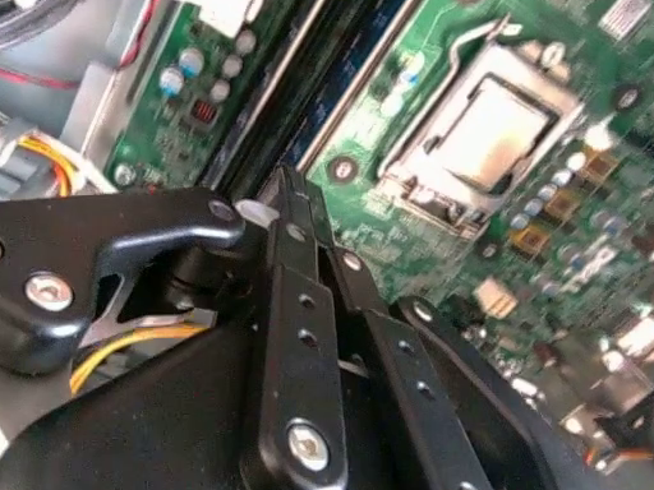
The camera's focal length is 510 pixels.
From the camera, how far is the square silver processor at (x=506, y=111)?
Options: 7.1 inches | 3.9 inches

7.1 inches

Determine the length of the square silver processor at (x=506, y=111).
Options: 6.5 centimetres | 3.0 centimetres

6.5 centimetres

